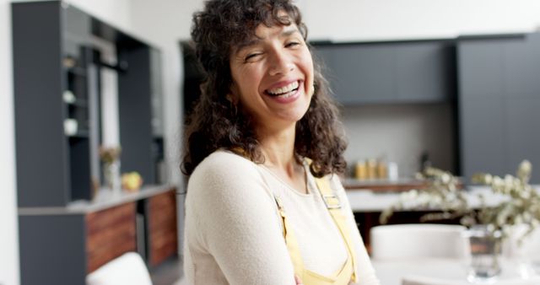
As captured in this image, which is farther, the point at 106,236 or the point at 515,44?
the point at 515,44

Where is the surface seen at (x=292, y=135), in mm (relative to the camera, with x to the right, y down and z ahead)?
(46, -15, 1284)

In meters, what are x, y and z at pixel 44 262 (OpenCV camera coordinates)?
(-1.57, 0.84, 4.34)

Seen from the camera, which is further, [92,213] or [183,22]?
[183,22]

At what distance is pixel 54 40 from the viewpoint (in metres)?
4.21

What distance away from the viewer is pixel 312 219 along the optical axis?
1191 mm

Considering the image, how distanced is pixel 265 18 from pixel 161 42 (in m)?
6.02

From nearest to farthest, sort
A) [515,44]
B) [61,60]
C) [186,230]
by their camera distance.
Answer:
[186,230]
[61,60]
[515,44]

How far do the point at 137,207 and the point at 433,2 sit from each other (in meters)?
3.87

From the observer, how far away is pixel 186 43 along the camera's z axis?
6664 mm

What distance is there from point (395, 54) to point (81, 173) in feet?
11.8

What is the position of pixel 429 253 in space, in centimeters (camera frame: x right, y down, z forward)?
(82, 57, 320)

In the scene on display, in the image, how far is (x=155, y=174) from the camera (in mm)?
6543

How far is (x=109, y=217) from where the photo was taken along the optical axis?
482cm

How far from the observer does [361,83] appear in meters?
6.69

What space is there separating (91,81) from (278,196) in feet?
16.7

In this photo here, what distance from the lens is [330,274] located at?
45.7 inches

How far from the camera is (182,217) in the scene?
21.5ft

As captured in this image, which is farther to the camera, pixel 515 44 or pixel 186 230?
pixel 515 44

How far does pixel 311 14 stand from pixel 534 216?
515 centimetres

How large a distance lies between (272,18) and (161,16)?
6107mm

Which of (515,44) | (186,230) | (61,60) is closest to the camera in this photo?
(186,230)

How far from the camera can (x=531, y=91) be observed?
21.2ft
